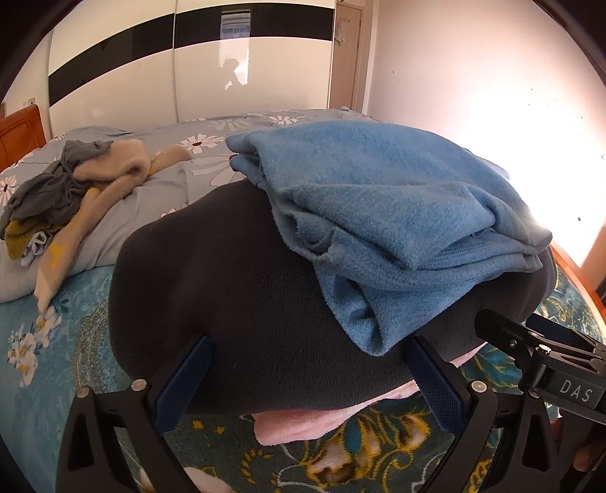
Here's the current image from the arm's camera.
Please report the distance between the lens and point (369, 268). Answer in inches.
Somewhere near 3.1 in.

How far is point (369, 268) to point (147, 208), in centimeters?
Best guess: 35.0 cm.

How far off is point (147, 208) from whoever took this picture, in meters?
It's 0.288 m away.

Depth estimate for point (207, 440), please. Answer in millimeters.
Close to 127 mm.

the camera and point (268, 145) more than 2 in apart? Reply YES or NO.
YES

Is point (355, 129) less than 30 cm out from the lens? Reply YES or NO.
YES

